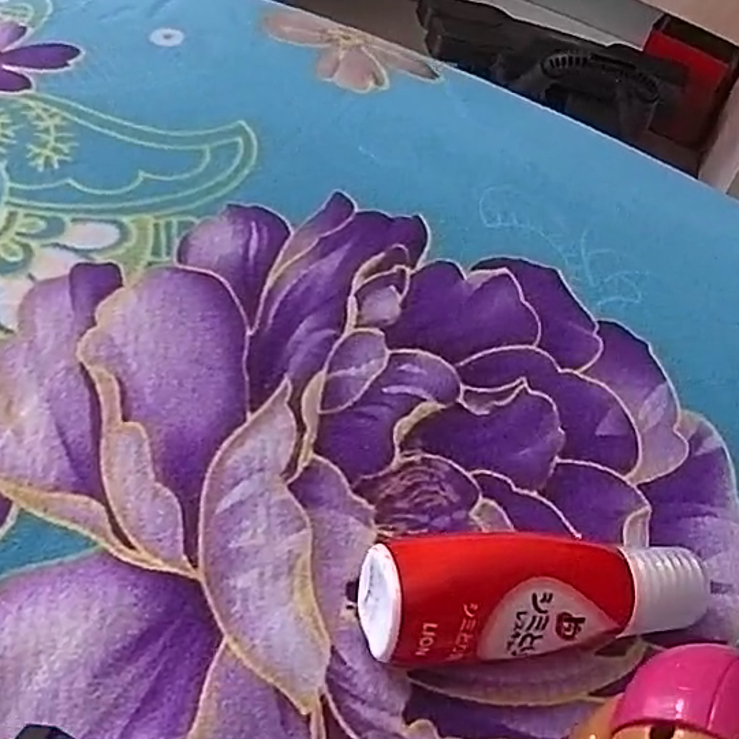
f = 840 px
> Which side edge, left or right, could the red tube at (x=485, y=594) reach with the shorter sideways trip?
right
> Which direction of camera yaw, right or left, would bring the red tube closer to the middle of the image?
right
